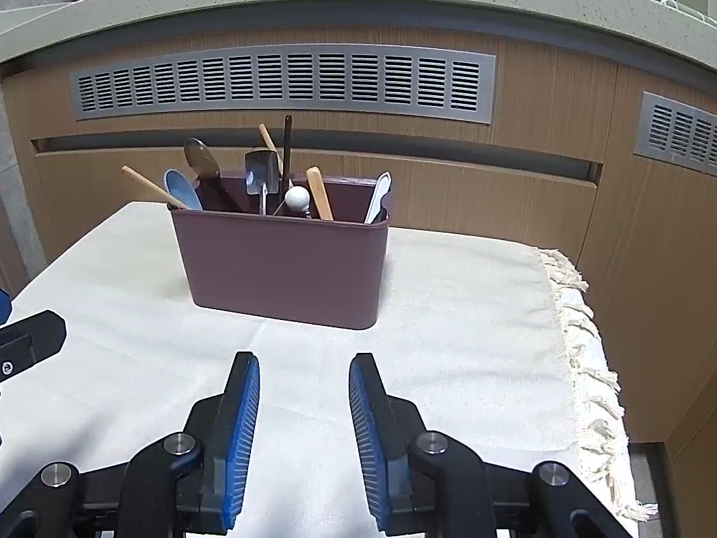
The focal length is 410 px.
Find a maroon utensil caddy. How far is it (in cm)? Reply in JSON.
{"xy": [290, 267], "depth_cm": 33.3}
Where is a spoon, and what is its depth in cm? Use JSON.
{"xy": [201, 159], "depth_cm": 36.8}
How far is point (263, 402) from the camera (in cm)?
28.8
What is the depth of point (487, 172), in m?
0.437
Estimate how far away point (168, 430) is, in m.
0.265
